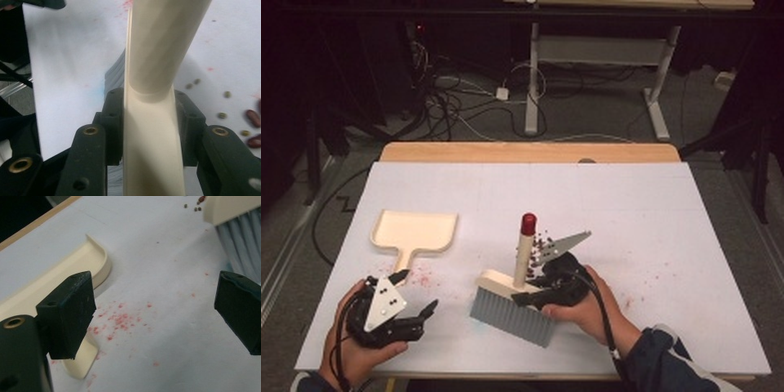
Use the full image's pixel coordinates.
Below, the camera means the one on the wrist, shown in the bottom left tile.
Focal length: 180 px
Along the optical axis, pixel [51, 220] is offset behind pixel [225, 234] by 250 mm.
Along the optical axis, pixel [247, 212] is offset behind pixel [47, 309] by 61 mm.
Along the optical axis, pixel [178, 299] is offset behind pixel [237, 245] by 30 mm.
Taking depth into account, pixel [51, 220] and pixel [225, 234] are 368 mm apart.
